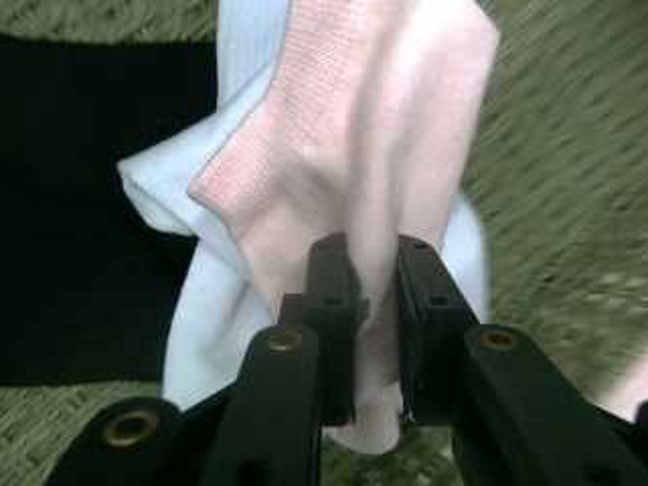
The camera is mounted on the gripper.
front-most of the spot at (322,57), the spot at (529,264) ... The spot at (322,57)
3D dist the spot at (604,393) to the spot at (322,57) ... 12.4 cm
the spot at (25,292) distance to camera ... 13.9 cm
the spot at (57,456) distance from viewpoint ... 15.8 cm
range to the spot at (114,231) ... 14.3 cm
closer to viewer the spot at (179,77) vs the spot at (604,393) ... The spot at (604,393)
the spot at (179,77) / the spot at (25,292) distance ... 8.8 cm
